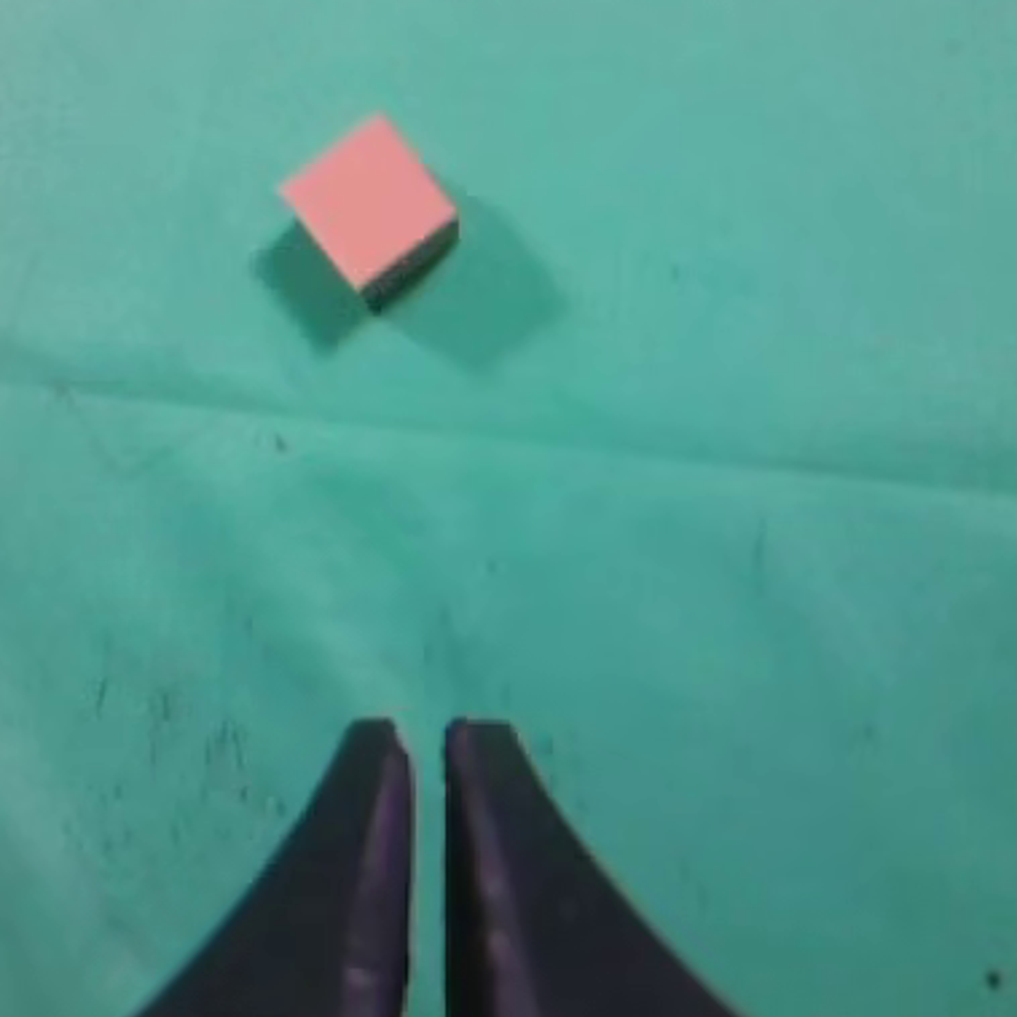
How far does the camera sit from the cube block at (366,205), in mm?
306
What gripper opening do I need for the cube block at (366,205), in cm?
3.1
